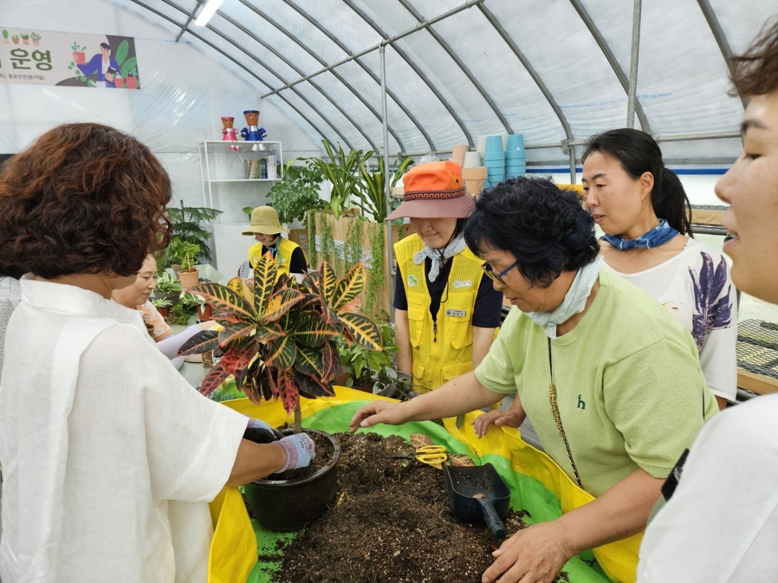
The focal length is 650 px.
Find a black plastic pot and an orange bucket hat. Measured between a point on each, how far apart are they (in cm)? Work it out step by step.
Black plastic pot: pixel (296, 493), depth ~ 128.5 cm
Orange bucket hat: pixel (434, 193), depth ~ 213.5 cm
Difference across the image ~ 79.5 cm
Depth difference = 213.5 - 128.5 = 85.0 cm
Total distance = sqrt(difference across the image**2 + depth difference**2) = sqrt(79.5**2 + 85.0**2) = 116.4 cm
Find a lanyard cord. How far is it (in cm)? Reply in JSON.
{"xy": [556, 415], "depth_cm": 130.9}
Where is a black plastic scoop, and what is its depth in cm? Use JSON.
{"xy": [478, 496], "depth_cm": 131.2}
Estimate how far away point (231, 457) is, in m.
1.125
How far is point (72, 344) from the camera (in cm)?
104.1
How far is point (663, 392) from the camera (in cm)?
110.9
